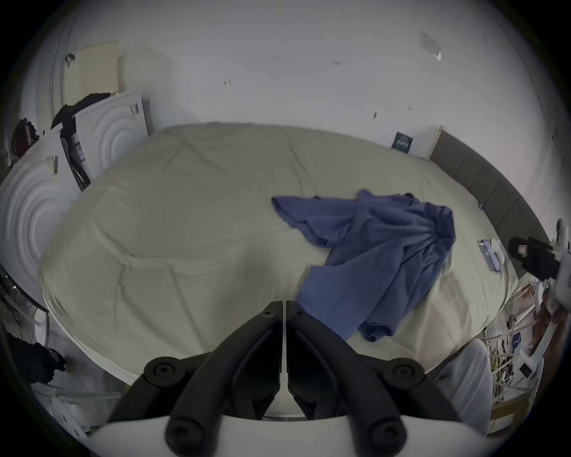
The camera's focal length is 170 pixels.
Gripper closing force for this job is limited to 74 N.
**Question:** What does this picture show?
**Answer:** A wide-angle view past a black gripper shows a crumpled blue garment lying on a large pale-covered surface against a white wall.

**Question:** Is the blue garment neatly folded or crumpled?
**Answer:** Crumpled

**Question:** Please identify which of the shirt at <380, 256> and the spot at pixel <249, 325> is nearest the camera.
**Answer:** the spot at pixel <249, 325>

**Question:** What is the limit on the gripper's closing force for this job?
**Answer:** The closing force is limited to 74 N.

